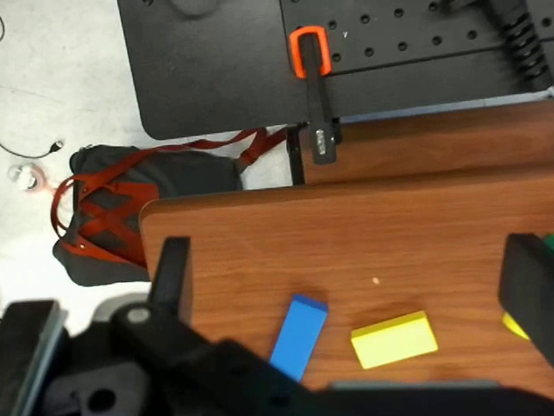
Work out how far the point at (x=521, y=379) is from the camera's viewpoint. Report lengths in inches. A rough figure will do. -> 19
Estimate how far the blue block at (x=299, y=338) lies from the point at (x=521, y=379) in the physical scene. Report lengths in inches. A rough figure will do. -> 7
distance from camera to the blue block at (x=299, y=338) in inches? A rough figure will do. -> 19
